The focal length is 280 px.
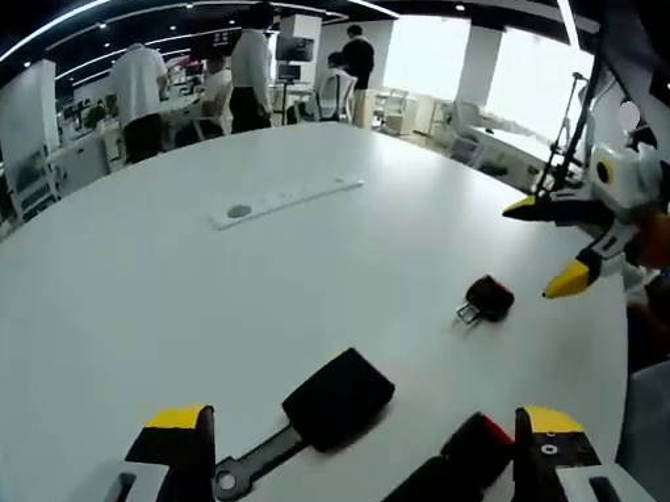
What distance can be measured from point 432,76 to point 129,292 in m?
5.294

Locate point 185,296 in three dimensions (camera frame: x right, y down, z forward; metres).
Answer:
(-0.168, 0.047, 0.278)

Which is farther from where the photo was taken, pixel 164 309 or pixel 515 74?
pixel 515 74

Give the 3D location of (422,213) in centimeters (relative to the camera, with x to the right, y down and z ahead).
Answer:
(15.1, -6.7, 46.8)

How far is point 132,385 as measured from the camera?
18.2 cm

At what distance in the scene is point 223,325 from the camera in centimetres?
25.2

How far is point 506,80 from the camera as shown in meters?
3.229

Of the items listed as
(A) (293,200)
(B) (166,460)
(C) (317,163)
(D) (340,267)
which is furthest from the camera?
(C) (317,163)

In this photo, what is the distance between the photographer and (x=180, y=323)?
24.7cm

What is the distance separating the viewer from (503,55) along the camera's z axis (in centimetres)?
305.5

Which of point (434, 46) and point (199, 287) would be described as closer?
point (199, 287)

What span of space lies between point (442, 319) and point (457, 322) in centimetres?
1.9

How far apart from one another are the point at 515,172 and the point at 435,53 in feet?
11.180

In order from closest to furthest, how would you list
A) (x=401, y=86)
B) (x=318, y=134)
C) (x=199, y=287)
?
(x=199, y=287) < (x=318, y=134) < (x=401, y=86)

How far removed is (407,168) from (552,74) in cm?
447.1

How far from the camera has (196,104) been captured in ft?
6.996

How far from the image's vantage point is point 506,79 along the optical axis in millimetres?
3215

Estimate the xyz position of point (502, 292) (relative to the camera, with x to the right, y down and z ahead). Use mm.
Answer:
(194, 46, 279)

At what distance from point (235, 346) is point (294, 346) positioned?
0.056m

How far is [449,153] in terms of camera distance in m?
2.508

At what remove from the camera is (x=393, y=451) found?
16.3cm

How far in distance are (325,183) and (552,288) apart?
441mm

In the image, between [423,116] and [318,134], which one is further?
[423,116]
